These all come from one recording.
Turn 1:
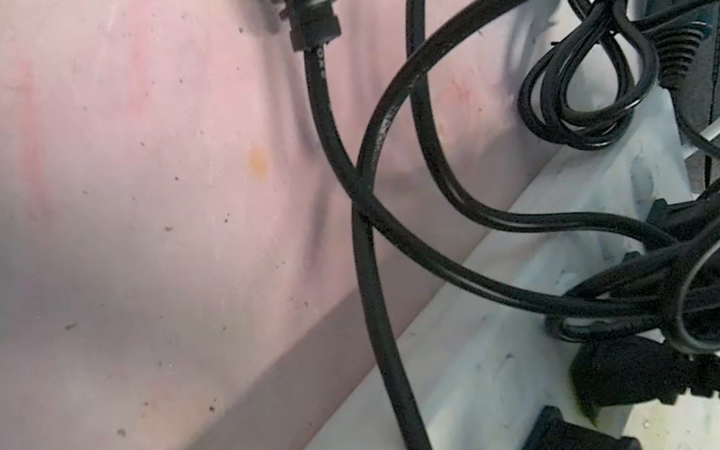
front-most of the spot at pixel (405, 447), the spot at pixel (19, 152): The spot at pixel (19, 152).
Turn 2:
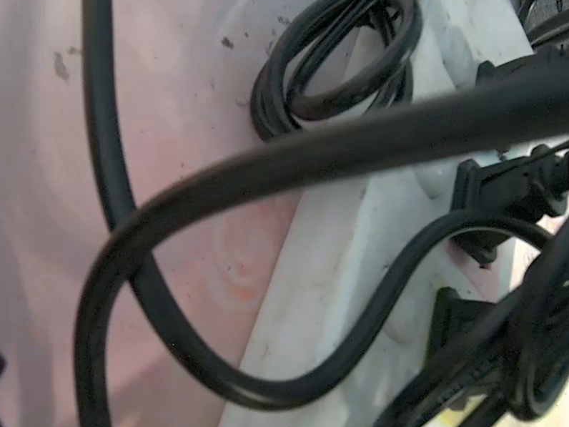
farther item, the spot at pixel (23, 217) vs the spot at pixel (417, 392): The spot at pixel (417, 392).
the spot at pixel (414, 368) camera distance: 116 mm.
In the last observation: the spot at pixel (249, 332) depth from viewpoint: 114 mm.
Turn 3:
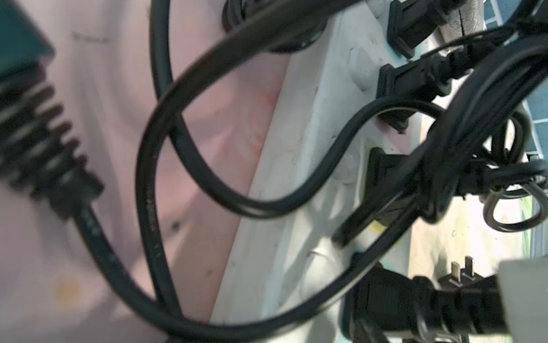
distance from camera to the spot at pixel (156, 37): 78 mm.
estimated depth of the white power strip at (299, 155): 107 mm.
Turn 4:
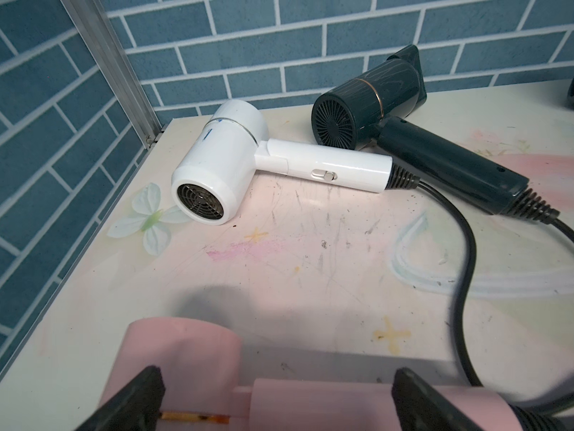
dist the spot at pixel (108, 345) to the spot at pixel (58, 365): 39 mm.
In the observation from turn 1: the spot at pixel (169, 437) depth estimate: 103 mm.
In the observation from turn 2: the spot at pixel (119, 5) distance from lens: 102 mm.
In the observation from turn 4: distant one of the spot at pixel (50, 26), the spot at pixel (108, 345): The spot at pixel (50, 26).
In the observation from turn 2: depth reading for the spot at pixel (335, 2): 130 mm.
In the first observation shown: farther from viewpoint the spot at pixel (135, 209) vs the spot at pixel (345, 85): The spot at pixel (345, 85).
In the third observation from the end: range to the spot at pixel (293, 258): 118 mm.
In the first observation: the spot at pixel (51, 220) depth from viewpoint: 92 mm.
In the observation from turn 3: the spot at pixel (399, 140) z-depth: 144 mm.
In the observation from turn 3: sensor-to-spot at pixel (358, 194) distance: 119 mm.
